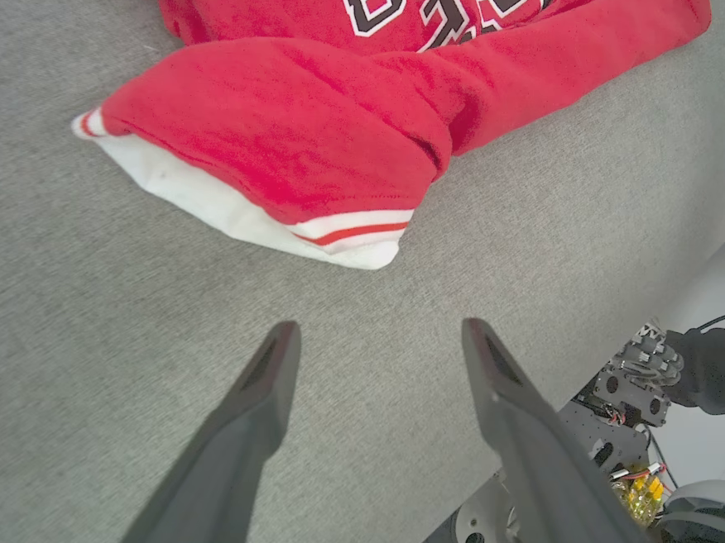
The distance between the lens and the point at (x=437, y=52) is 8.3 inches.
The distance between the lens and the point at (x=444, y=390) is 9.5 inches.
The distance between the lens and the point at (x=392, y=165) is 7.6 inches.
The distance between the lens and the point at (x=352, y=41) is 8.2 inches.
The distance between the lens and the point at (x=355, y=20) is 8.2 inches.
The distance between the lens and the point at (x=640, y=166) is 11.5 inches.
